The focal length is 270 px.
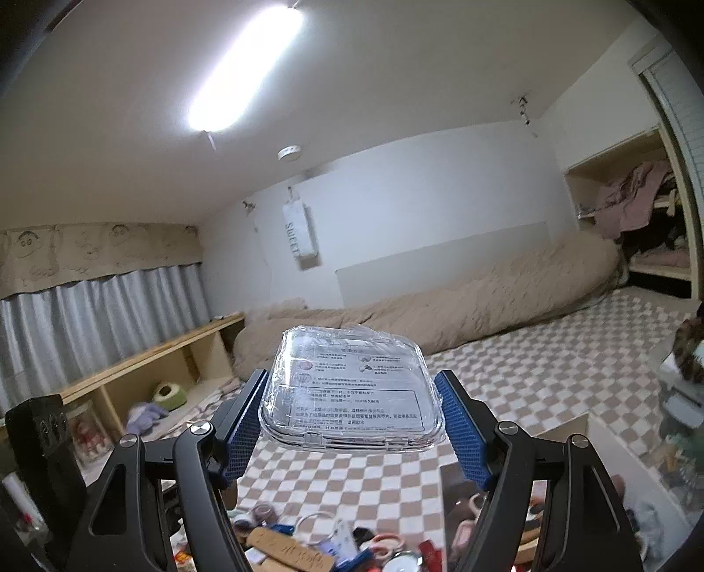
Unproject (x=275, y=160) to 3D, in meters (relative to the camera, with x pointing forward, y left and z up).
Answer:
(1.084, 0.362, 0.651)

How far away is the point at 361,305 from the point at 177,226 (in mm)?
1202

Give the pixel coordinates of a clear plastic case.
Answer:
(352,392)

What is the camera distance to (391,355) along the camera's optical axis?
0.409ft

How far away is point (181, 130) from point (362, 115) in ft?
2.240

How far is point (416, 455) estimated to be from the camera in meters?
0.506

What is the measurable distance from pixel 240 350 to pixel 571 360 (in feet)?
4.399

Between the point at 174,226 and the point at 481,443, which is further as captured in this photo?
the point at 174,226

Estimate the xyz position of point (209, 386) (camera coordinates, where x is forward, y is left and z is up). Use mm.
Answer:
(1163, 719, -410)

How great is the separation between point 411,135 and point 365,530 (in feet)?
4.868

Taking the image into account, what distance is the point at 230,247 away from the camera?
1.480 m

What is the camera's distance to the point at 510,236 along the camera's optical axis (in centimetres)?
116.8

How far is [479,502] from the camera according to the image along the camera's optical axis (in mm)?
272

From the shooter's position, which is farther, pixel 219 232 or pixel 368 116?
pixel 219 232

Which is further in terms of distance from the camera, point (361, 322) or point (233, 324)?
point (233, 324)

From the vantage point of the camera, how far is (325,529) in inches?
13.89

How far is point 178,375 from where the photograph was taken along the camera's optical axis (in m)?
1.139

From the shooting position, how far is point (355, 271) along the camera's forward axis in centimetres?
135.8
